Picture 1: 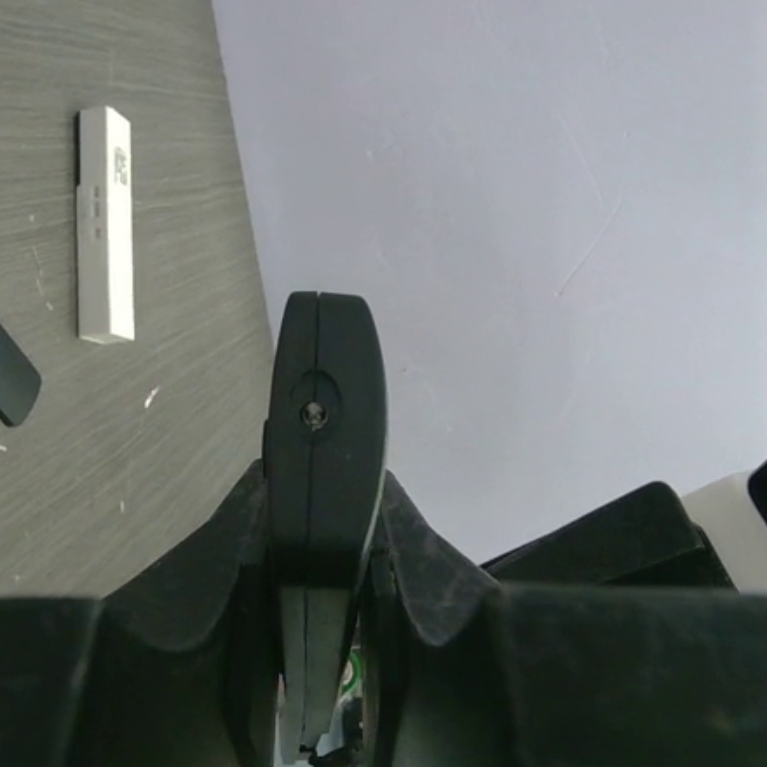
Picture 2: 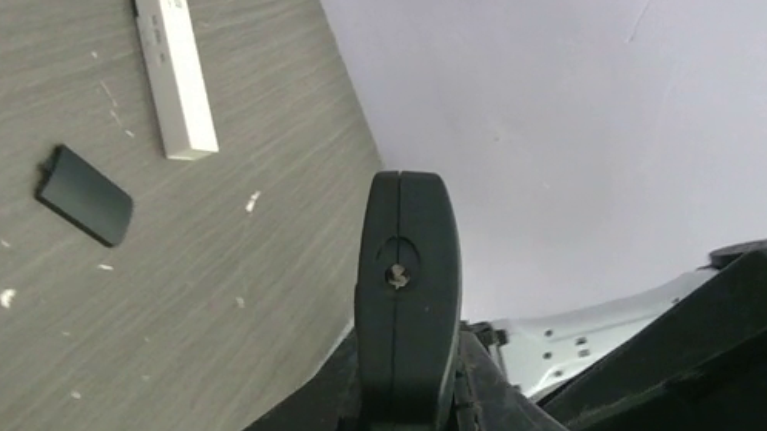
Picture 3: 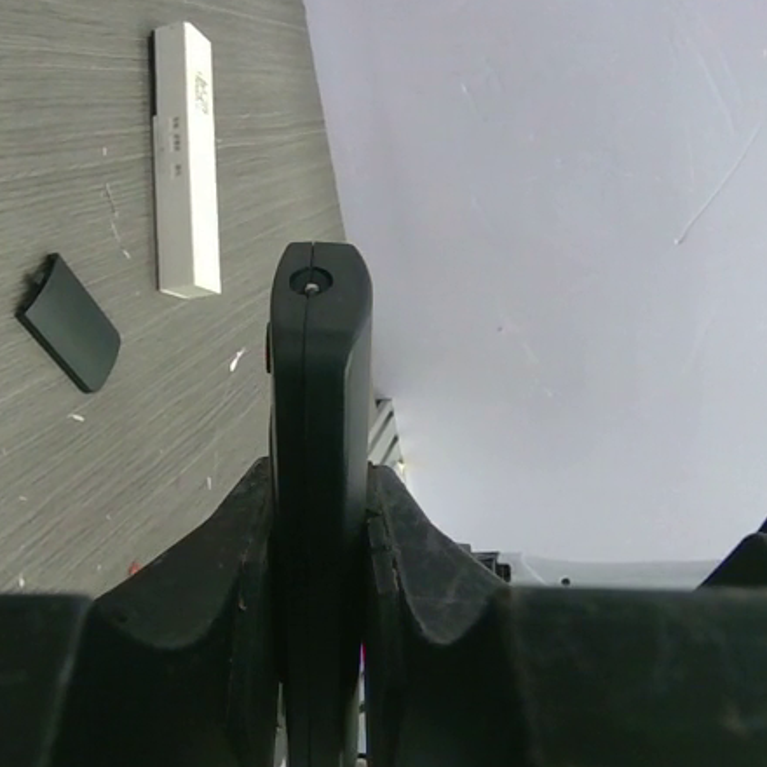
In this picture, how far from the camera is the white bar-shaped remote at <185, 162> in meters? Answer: 0.414 m.
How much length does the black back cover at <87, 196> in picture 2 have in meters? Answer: 0.059 m.
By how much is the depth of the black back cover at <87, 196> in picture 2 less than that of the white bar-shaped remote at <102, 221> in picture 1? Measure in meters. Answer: 0.098 m.
